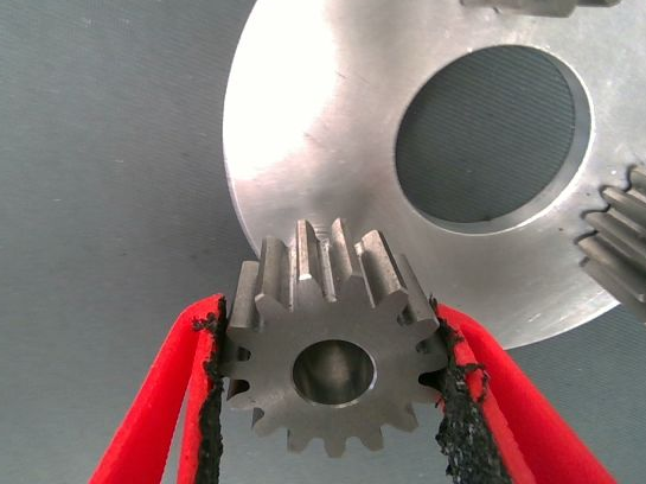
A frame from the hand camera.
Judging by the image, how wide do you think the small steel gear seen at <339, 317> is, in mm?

Best guess: 40 mm.

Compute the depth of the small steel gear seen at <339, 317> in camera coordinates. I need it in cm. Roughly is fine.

About 8 cm from the camera.

